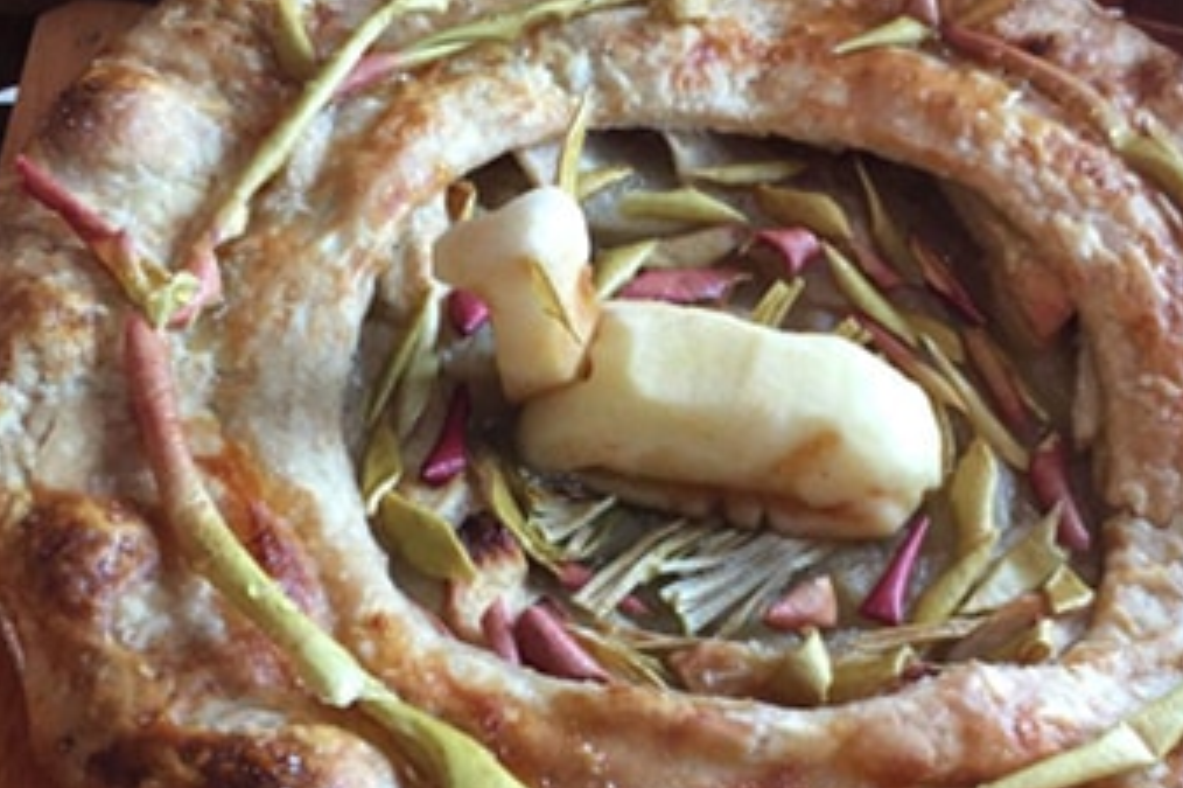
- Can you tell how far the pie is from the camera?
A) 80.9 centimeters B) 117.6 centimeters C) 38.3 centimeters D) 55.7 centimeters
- D)
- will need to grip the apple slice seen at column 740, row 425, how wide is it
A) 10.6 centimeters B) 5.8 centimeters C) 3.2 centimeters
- C)
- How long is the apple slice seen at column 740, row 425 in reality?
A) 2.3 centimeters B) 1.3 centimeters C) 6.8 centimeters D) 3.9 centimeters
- C)
